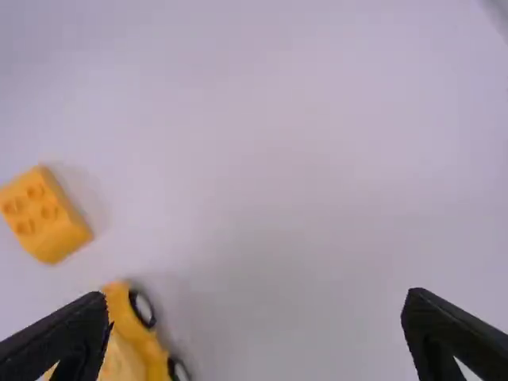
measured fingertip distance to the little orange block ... 16 cm
